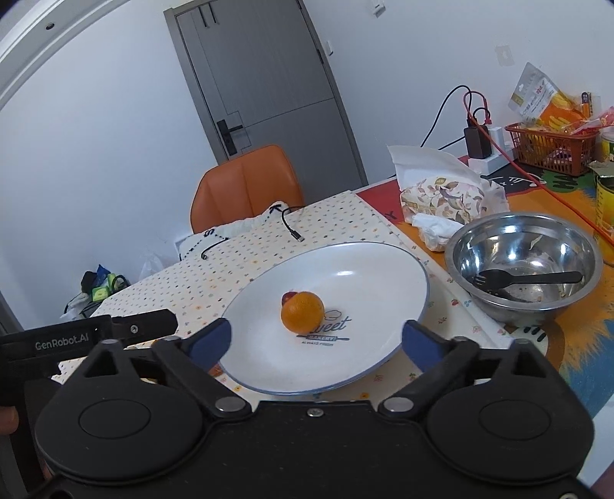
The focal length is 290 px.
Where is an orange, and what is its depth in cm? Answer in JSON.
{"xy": [302, 317], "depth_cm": 24.9}
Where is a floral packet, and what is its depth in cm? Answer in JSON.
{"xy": [441, 195], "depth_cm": 33.5}
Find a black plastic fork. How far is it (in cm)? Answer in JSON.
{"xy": [530, 277], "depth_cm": 20.5}
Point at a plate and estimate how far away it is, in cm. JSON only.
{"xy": [376, 268], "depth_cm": 29.7}
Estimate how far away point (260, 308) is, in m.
0.313
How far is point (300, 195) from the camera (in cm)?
91.3
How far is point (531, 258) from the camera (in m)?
0.218
